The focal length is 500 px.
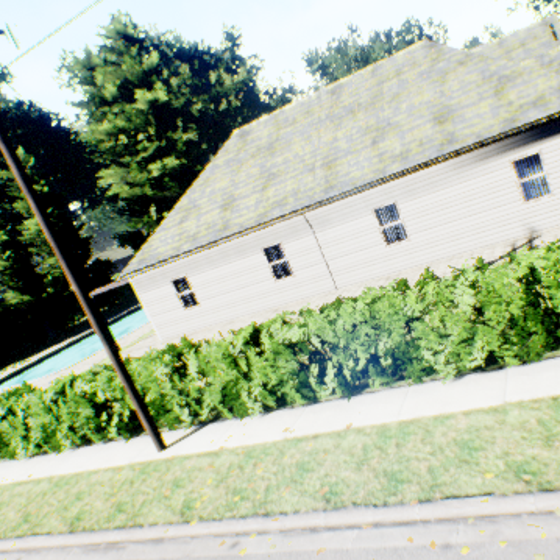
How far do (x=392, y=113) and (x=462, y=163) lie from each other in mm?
4056

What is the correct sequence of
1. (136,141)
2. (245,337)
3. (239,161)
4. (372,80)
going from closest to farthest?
(245,337) < (372,80) < (239,161) < (136,141)

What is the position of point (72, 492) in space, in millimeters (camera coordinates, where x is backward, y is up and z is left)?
(-11160, -4354, 4148)

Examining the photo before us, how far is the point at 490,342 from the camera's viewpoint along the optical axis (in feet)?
25.9

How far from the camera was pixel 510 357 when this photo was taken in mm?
7753

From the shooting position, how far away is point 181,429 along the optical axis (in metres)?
11.9

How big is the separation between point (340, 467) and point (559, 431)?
3150mm

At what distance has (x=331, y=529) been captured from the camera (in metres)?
6.42

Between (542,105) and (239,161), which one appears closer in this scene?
(542,105)

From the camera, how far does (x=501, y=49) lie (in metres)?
26.1

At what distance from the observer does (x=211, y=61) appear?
77.2 m

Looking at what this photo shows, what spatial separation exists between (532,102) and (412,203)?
5.00m

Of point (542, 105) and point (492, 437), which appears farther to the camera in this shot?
point (542, 105)

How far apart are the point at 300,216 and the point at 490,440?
13.8 m

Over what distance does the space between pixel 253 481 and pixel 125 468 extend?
4040mm

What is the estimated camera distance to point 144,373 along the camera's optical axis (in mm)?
11871

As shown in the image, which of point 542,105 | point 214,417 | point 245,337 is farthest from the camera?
point 542,105

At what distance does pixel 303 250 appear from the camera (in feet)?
64.4

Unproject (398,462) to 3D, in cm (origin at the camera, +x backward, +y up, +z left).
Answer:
(-688, -256, -170)

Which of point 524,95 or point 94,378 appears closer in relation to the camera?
point 94,378

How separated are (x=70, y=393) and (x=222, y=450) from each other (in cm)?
518

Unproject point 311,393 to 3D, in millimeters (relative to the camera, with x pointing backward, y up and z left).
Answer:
(-10094, -2278, -689)

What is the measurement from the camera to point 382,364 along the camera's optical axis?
9.02 metres
